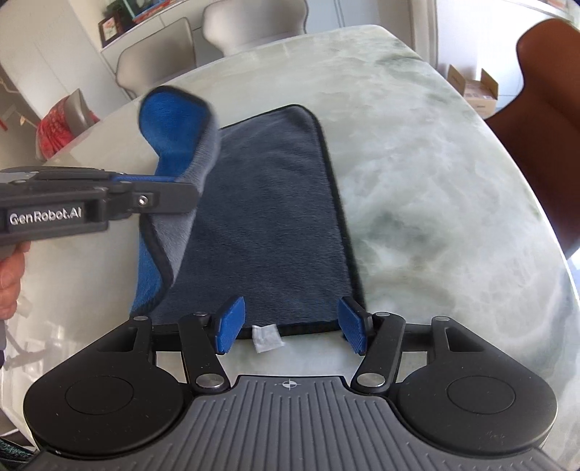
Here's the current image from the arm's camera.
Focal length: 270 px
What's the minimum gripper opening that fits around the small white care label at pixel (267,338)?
0.020 meters.
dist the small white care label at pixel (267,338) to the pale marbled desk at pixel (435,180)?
0.202 meters.
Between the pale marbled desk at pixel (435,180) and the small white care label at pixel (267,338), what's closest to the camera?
The small white care label.
